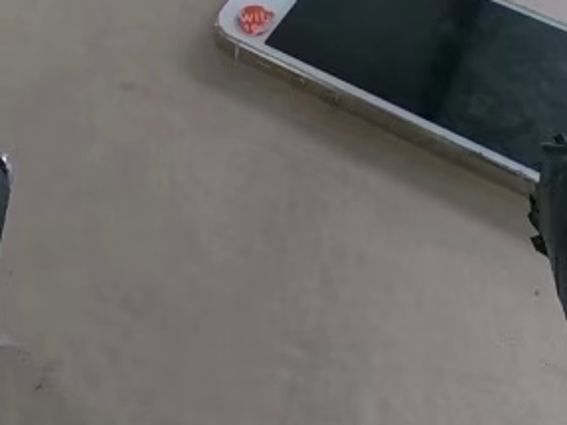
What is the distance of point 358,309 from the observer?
0.170m

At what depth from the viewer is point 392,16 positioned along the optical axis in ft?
0.681

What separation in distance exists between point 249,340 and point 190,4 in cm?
9.7

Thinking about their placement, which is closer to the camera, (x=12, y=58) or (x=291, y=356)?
(x=291, y=356)

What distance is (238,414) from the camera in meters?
0.156

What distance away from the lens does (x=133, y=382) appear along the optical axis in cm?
15.7

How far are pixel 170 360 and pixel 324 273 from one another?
0.125 feet

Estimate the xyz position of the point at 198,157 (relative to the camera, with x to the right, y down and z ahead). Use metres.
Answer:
(-0.021, -0.013, 0.186)

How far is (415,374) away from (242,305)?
3.7 cm

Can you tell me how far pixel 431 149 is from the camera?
0.192m

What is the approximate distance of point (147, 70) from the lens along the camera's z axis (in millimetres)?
198

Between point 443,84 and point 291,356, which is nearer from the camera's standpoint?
point 291,356

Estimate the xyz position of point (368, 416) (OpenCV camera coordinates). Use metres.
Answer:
(0.016, 0.039, 0.158)

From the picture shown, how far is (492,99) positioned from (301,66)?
4.8cm

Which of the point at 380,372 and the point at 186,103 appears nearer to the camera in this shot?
the point at 380,372

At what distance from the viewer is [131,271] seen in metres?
0.169

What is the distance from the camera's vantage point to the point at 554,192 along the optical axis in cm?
10.3

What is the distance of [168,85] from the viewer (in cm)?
19.6

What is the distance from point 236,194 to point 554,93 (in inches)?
3.28

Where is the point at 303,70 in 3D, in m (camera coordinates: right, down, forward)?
(0.005, -0.036, 0.196)
